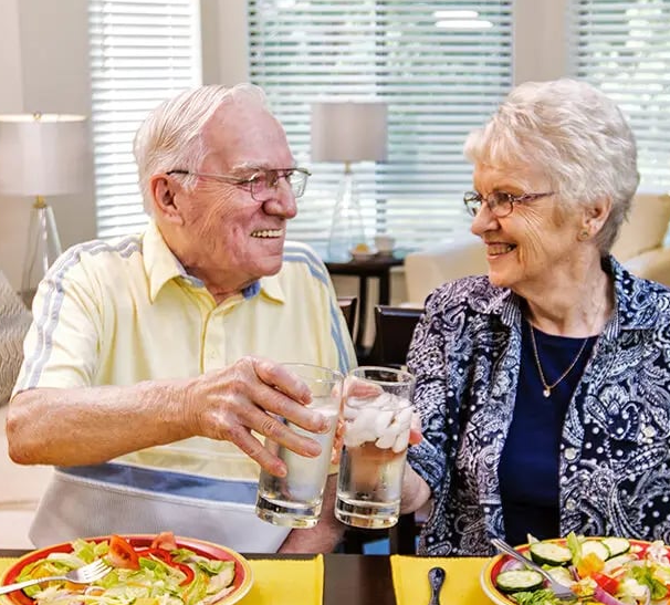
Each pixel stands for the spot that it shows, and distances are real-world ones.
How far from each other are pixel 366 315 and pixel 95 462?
472 cm

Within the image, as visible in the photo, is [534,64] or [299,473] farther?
[534,64]

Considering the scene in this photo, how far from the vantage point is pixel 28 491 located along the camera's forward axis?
331 cm

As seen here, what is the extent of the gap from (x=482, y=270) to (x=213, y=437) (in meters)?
4.15

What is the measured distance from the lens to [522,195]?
197cm

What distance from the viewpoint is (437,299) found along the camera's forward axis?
210 centimetres

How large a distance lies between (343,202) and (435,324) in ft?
14.7

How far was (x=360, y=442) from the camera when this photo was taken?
1.46 meters

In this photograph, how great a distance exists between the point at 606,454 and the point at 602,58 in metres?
4.51

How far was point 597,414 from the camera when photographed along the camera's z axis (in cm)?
193

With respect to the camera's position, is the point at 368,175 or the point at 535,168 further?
the point at 368,175

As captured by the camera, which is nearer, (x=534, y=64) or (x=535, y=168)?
(x=535, y=168)

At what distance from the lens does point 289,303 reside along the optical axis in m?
2.09

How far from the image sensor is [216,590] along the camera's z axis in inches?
58.8

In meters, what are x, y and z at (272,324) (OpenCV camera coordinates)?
(-0.10, 0.04, 2.07)

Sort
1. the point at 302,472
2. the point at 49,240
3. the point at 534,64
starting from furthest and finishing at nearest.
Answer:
the point at 534,64 → the point at 49,240 → the point at 302,472

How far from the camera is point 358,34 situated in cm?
640

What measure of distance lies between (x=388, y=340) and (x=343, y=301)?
34cm

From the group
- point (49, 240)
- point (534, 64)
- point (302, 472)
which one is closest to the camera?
point (302, 472)

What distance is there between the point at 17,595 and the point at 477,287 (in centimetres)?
93

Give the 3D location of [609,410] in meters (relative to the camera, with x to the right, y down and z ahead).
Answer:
(0.41, 0.16, 1.93)

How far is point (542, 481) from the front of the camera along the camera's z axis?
76.2 inches

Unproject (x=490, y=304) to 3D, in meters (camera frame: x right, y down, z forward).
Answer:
(0.25, 0.00, 2.05)
